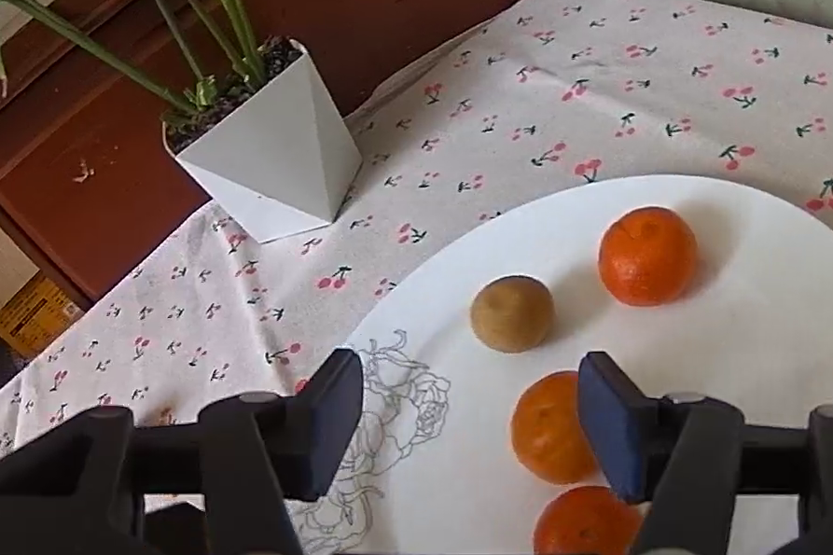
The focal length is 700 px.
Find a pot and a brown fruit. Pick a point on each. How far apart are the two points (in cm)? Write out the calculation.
Pot: at (279, 150), depth ≈ 34.6 cm
Brown fruit: at (512, 313), depth ≈ 23.0 cm
Offset across the image ≈ 12.8 cm
Depth offset = 34.6 − 23.0 = 11.6 cm
Distance = √(offset across the image² + depth offset²) = √(12.8² + 11.6²) = 17.3 cm
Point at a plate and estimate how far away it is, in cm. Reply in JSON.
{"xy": [783, 323], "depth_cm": 19.3}
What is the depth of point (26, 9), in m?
0.320
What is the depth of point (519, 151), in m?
0.341
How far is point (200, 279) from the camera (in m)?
0.396
